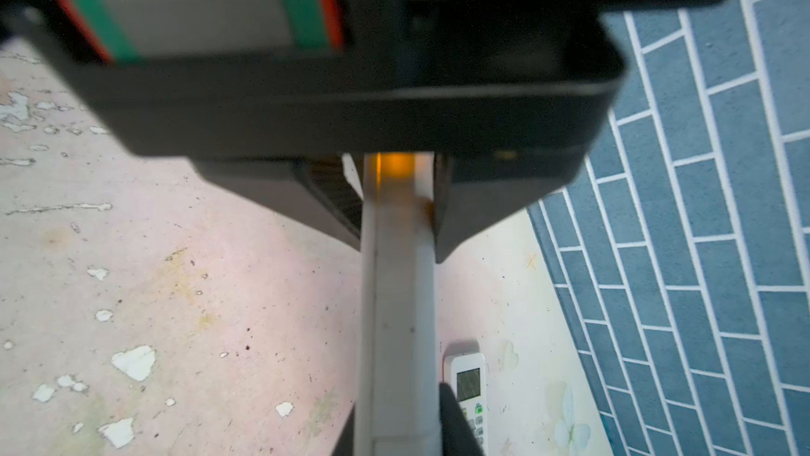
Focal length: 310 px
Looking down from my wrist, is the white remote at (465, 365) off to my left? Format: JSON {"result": false}
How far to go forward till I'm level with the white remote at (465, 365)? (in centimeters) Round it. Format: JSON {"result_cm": 17}
